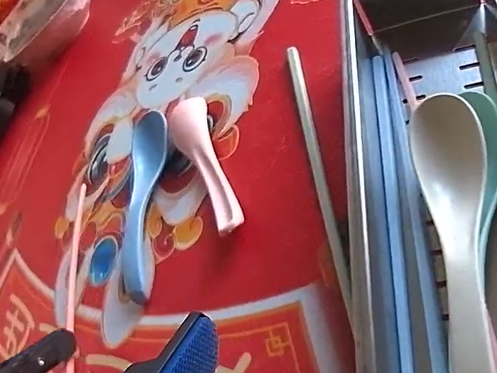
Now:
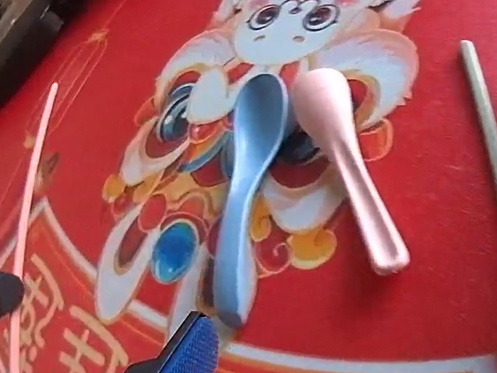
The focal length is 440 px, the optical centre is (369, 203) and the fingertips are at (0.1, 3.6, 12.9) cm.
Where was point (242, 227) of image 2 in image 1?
[139, 228]
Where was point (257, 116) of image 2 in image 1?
[147, 145]
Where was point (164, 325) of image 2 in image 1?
[99, 317]
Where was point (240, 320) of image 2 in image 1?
[145, 297]
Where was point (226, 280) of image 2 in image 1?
[132, 270]
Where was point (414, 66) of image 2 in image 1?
[256, 79]
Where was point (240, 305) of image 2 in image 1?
[143, 286]
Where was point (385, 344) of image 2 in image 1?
[237, 292]
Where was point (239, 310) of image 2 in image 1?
[143, 290]
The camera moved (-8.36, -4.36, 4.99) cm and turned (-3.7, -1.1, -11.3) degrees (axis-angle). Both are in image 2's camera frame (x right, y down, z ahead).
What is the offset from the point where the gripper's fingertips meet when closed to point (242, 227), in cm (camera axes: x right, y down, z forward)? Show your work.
Match in image 1: (139, 228)
Lens distortion: too large to triangulate
Depth ≈ 21.4 cm
Right of the camera = (x - centre x) · depth / focal length = (242 - 369) · 21.4 / 440 = -6.2 cm
Down from the camera = (y - centre y) · depth / focal length = (227 - 203) · 21.4 / 440 = 1.2 cm
Offset = (right, down, depth) - fingertips = (-6.2, 1.2, 21.4) - (0.1, 3.6, 12.9) = (-6.3, -2.4, 8.5) cm
Between the fingers? no
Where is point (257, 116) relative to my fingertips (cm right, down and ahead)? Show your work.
Match in image 1: (147, 145)
Lens distortion: too large to triangulate
Depth ≈ 24.9 cm
Right of the camera ≈ -6.6 cm
Down from the camera ≈ -5.1 cm
Offset = (right, down, depth) - fingertips = (-6.6, -5.1, 24.9) - (0.1, 3.6, 12.9) = (-6.7, -8.7, 12.0) cm
Between the fingers? no
